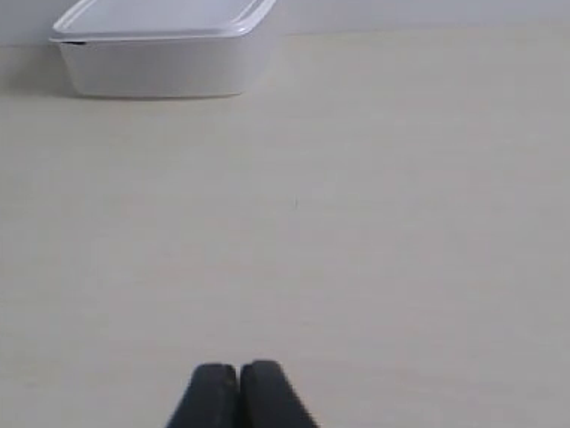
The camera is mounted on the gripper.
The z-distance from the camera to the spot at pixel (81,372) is 0.38 m.
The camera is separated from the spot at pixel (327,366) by 0.36 m.
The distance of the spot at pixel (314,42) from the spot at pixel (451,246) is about 0.33 m.
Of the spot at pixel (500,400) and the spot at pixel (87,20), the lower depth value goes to the spot at pixel (500,400).
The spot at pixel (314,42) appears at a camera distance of 0.69 m.
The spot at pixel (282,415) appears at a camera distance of 0.10 m.
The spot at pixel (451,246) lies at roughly 0.43 m from the camera.
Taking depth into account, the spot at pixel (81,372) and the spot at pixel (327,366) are 0.13 m apart.
